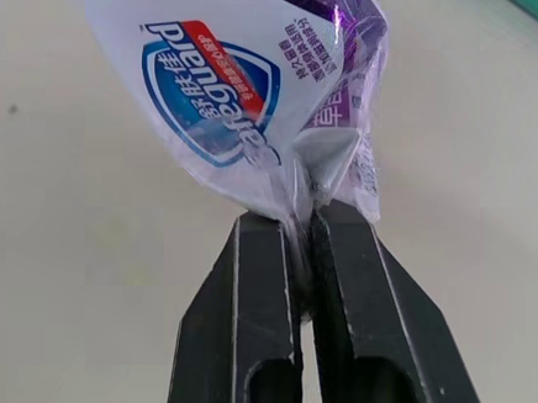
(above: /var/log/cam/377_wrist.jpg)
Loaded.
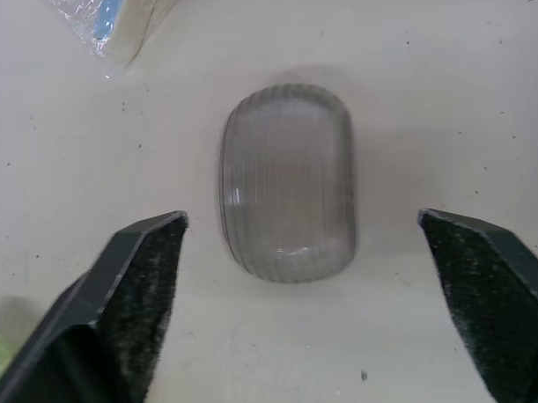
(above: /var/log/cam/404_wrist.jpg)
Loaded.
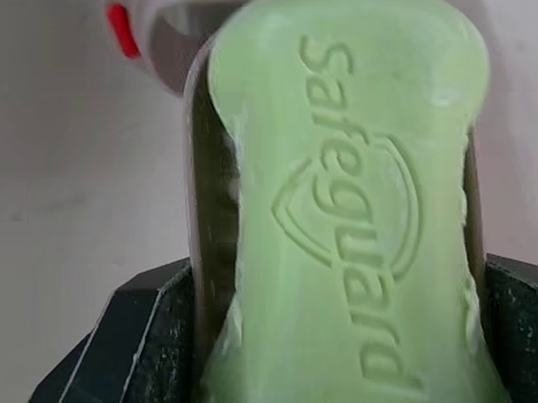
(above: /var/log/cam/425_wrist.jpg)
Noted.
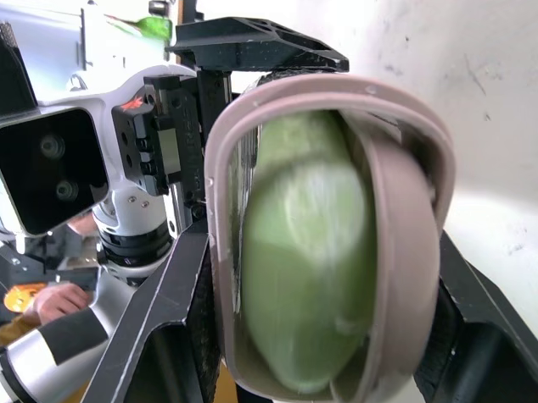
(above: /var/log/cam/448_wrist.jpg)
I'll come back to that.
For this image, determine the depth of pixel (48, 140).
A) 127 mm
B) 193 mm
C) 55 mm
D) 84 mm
A) 127 mm

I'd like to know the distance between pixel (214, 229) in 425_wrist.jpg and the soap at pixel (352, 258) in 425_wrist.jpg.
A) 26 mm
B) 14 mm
A) 26 mm

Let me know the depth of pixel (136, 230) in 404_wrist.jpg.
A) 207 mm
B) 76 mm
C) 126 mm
B) 76 mm

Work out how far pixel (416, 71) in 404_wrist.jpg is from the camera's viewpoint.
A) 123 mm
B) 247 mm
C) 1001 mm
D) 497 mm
A) 123 mm

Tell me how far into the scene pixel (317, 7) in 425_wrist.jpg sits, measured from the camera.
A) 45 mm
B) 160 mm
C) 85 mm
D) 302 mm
C) 85 mm

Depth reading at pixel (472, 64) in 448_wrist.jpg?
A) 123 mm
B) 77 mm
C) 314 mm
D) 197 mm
A) 123 mm

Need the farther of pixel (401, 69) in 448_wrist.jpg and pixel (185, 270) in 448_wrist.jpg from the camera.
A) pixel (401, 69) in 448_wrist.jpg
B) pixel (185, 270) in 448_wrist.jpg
A) pixel (401, 69) in 448_wrist.jpg

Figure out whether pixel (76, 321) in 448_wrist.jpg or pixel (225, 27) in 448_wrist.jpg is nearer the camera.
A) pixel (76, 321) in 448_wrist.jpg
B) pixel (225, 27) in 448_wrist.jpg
B) pixel (225, 27) in 448_wrist.jpg

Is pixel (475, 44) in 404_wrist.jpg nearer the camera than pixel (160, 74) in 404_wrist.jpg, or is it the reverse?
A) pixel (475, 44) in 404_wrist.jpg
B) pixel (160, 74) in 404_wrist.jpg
A) pixel (475, 44) in 404_wrist.jpg

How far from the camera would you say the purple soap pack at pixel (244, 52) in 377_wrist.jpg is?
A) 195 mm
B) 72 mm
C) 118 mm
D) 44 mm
C) 118 mm

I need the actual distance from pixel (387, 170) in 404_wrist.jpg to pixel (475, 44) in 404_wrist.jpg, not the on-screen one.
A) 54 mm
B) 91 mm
A) 54 mm

